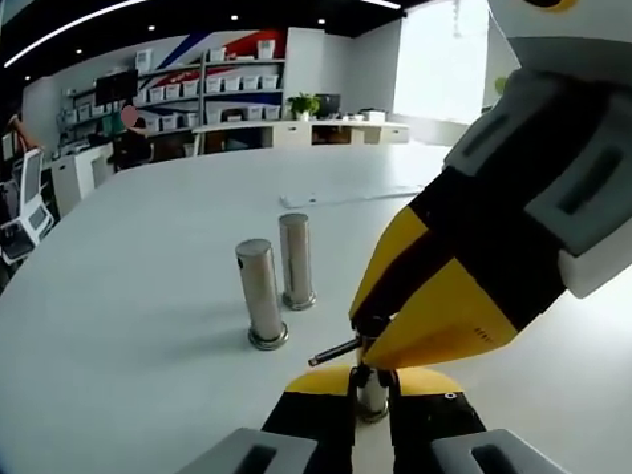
pixel column 518, row 341 depth value	147 millimeters.
pixel column 286, row 84 to pixel column 159, row 235 straight line	5332 millimeters.
estimated depth of pixel column 587, row 268	44 millimeters.
Euclidean pixel column 450, row 333–pixel column 518, row 341	134 millimeters.
